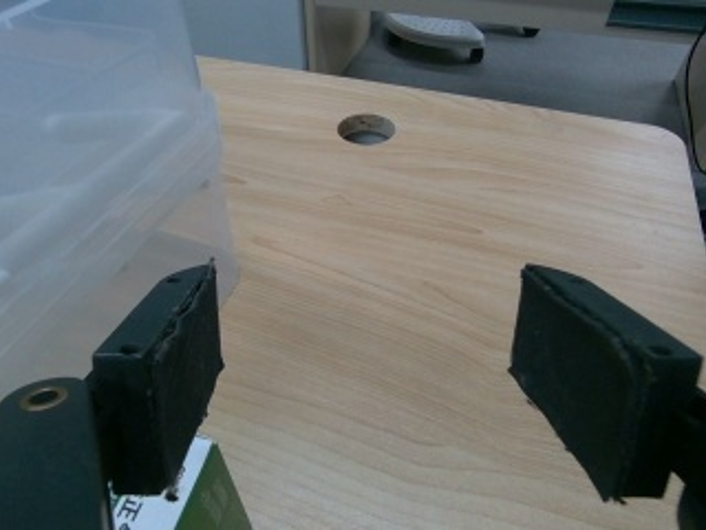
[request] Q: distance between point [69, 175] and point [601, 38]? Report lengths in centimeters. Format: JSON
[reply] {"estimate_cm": 228.5}
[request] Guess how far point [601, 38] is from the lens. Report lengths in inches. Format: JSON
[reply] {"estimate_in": 77.4}
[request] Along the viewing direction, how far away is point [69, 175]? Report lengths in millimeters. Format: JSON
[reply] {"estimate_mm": 156}
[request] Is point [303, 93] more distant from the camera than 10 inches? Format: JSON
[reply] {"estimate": true}
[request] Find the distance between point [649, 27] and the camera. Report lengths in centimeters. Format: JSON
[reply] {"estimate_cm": 119.7}
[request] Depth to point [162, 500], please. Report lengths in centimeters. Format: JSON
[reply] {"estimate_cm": 12.0}
